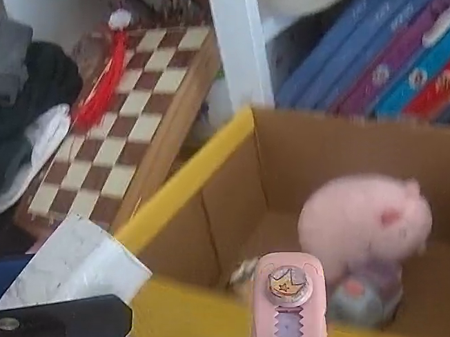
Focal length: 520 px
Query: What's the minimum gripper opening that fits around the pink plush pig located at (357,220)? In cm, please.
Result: Approximately 6.9 centimetres
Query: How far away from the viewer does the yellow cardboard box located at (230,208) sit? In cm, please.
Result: Approximately 44.7 centimetres
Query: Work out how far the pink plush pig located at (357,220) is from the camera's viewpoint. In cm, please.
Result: Approximately 38.5 centimetres
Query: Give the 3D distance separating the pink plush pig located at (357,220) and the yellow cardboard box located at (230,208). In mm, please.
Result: Approximately 119 millimetres
